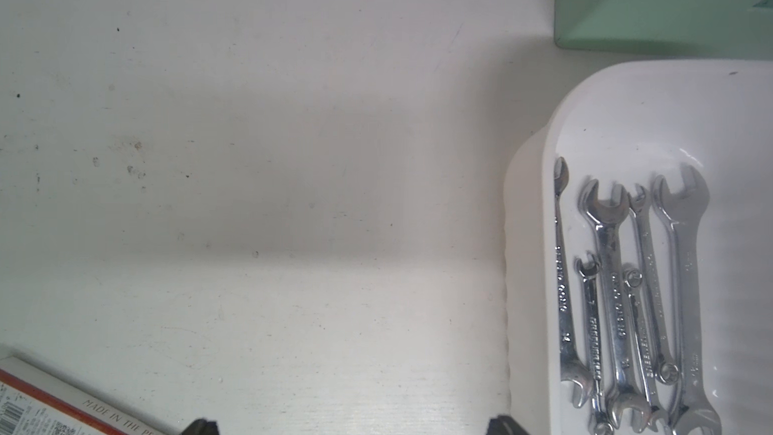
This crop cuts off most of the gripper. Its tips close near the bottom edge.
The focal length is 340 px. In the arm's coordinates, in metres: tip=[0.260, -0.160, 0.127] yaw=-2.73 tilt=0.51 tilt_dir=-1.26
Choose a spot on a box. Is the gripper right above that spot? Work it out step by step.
Box: at (33, 427)
Spot straight below the gripper: (346, 335)
Offset right in the image: about -0.178 m
Offset up in the image: about -0.042 m
Image right, in the arm's axes = (cos(yaw), sin(yaw)) = (cos(-2.73), sin(-2.73)) = (-0.916, -0.400)
Image up, in the arm's axes = (-sin(yaw), cos(yaw)) = (0.400, -0.916)
Move = offset right * image right + offset up * image up = -0.178 * (-0.916, -0.400) + (-0.042) * (0.400, -0.916) = (0.146, 0.110) m
Goal = tip + move = (0.260, -0.160) + (0.146, 0.110) = (0.406, -0.050) m
Length of the move = sqrt(0.146^2 + 0.110^2) = 0.183 m
Lined up (within 0.02 m)? 0.183 >= 0.02, so no
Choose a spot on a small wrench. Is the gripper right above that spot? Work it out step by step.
Small wrench: at (598, 425)
Spot straight below the gripper: (346, 335)
Offset right in the image: about 0.164 m
Offset up in the image: about -0.055 m
Image right, in the arm's axes = (cos(yaw), sin(yaw)) = (cos(-2.73), sin(-2.73)) = (-0.916, -0.400)
Image up, in the arm's axes = (-sin(yaw), cos(yaw)) = (0.400, -0.916)
Move = offset right * image right + offset up * image up = 0.164 * (-0.916, -0.400) + (-0.055) * (0.400, -0.916) = (-0.172, -0.015) m
Goal = tip + move = (0.260, -0.160) + (-0.172, -0.015) = (0.088, -0.175) m
Length of the move = sqrt((-0.172)^2 + (-0.015)^2) = 0.173 m
Lined up (within 0.02 m)? 0.173 >= 0.02, so no
